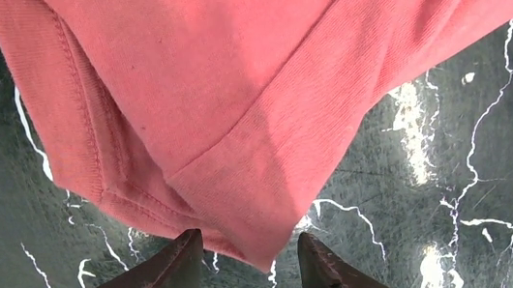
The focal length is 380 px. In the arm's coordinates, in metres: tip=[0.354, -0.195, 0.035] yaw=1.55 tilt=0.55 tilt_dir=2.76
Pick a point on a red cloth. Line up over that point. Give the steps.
Red cloth: at (198, 92)
Going straight down, the gripper lands at: (250, 243)
Error right in the image: about -0.018 m
Error up in the image: about 0.058 m
Image right, in the arm's axes = (cos(yaw), sin(yaw)) = (cos(1.55), sin(1.55)) = (0.021, 1.000)
Image up, in the arm's axes = (-sin(yaw), cos(yaw)) = (-1.000, 0.021)
Move = error right * image right + error up * image up = -0.018 * (0.021, 1.000) + 0.058 * (-1.000, 0.021) = (-0.058, -0.017) m
Goal = tip + move = (0.354, -0.195) + (-0.058, -0.017) = (0.296, -0.212) m
Distance to move = sqrt((-0.058)^2 + (-0.017)^2) = 0.060 m
Lined up already (within 0.02 m)? 0.060 >= 0.02, so no
